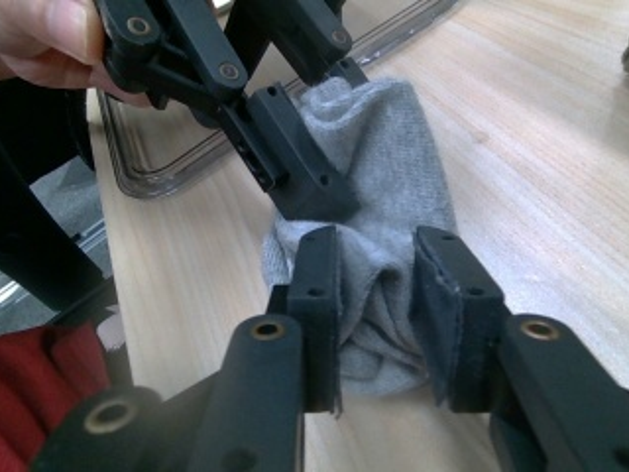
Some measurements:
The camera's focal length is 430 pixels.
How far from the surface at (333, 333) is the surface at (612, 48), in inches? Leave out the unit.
6.2
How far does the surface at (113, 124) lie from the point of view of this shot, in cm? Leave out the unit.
24.8
